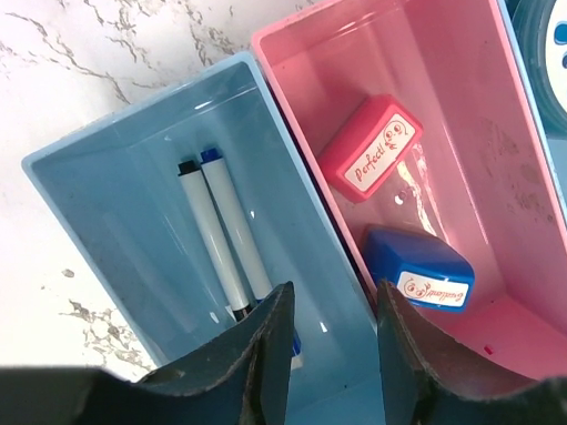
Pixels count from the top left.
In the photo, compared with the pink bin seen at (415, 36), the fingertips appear lower.
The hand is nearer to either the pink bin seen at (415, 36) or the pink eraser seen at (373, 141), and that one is the pink eraser.
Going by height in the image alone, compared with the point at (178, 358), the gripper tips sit higher.
